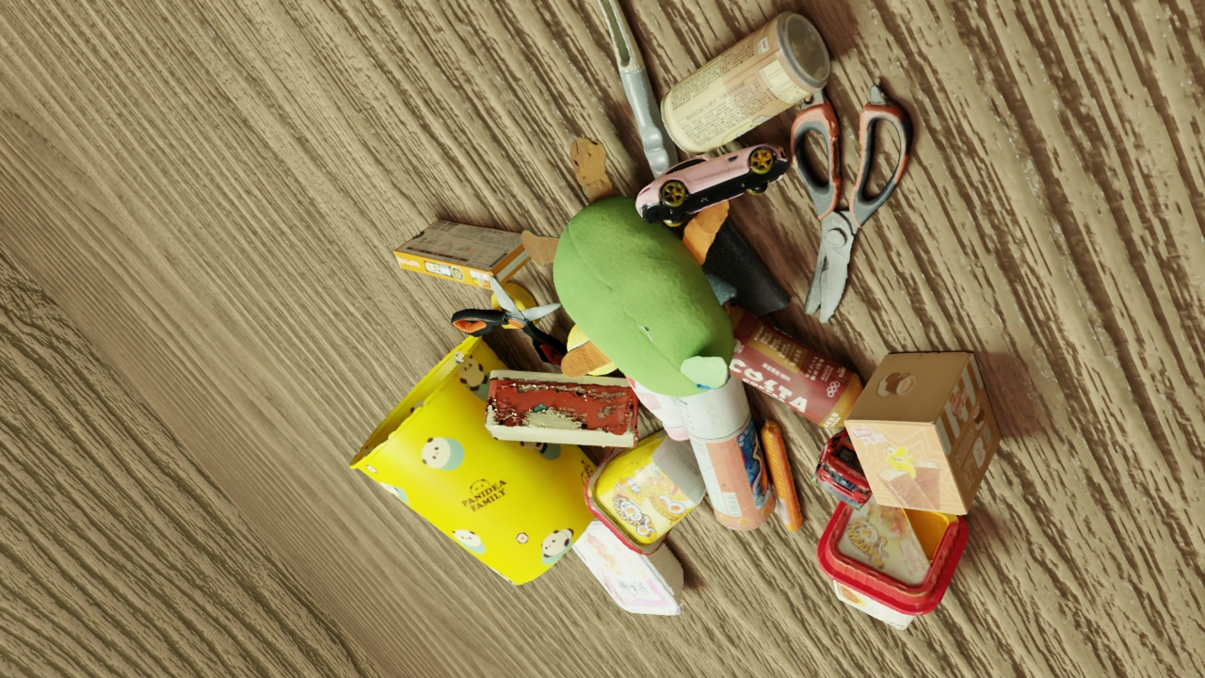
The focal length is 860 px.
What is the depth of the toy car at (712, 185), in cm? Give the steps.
Edges: (636, 210), (784, 151)
Actual size ≈ 12.4 cm
Apparent size = sqrt((784 - 636)^2 + (210 - 151)^2) = 159 px
Distance = focal length * actual size / apparent size = 860 * 12.4 / 159 = 67.1 cm
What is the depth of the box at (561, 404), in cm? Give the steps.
Edges: (486, 403), (637, 414)
Actual size ≈ 16.8 cm
Apparent size = sqrt((637 - 486)^2 + (414 - 403)^2) = 151 px
Distance = focal length * actual size / apparent size = 860 * 16.8 / 151 = 95.7 cm
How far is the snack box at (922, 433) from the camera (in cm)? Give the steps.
Edges: (922, 352), (922, 510)
Actual size ≈ 13.1 cm
Apparent size = 510 - 352 = 158 px
Distance = focal length * actual size / apparent size = 860 * 13.1 / 158 = 71.3 cm
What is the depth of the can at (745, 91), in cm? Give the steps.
Edges: (670, 137), (821, 36)
Actual size ≈ 13.2 cm
Apparent size = sqrt((821 - 670)^2 + (137 - 36)^2) = 182 px
Distance = focal length * actual size / apparent size = 860 * 13.2 / 182 = 62.4 cm
